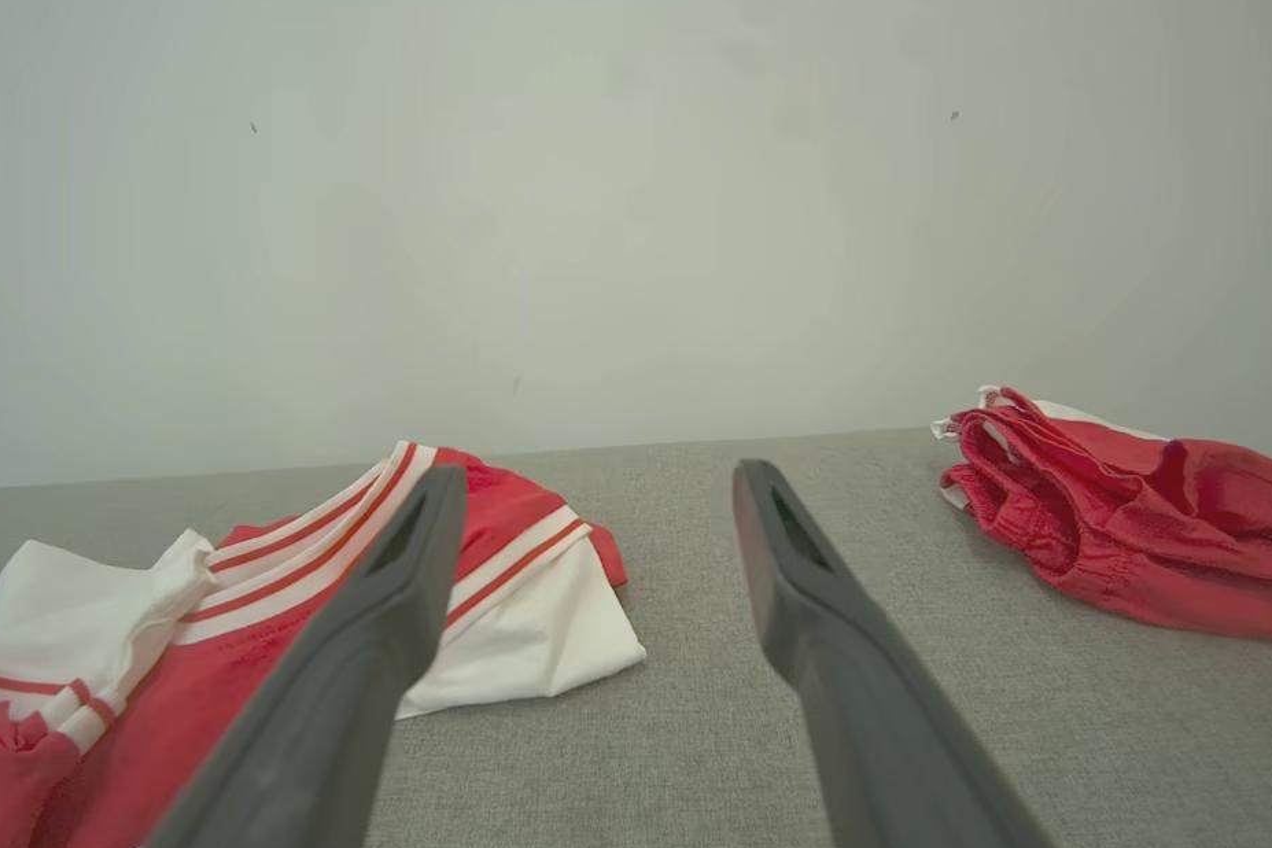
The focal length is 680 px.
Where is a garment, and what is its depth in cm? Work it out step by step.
Pixel: (1180, 531)
Edges: (1162, 625), (1208, 440)
Size in pixels = sqrt((1208 - 1162)**2 + (625 - 440)**2) = 191 px
Actual size ~ 7.7 cm
Distance from the camera = focal length * actual size / size in pixels = 680 * 7.7 / 191 = 27.4 cm
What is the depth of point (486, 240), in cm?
57.3
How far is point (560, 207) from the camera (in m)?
0.56
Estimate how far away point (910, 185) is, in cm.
53.8
